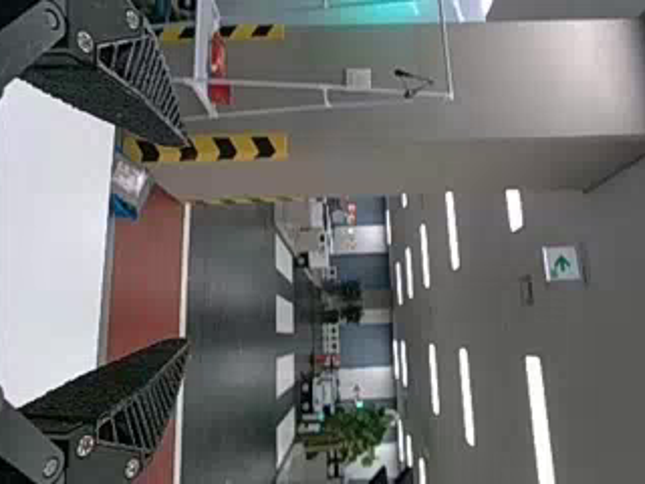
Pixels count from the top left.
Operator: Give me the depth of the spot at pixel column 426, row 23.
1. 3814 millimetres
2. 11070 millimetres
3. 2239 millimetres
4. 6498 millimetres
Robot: 3
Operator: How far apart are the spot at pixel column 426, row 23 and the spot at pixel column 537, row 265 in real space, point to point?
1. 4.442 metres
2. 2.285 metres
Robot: 2
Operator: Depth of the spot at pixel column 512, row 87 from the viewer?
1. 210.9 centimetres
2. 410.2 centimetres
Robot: 1
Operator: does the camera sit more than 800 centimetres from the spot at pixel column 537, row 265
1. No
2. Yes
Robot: 1
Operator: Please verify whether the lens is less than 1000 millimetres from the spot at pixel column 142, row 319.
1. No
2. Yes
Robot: 1
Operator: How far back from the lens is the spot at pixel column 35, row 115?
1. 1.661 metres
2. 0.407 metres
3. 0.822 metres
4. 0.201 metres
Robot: 2
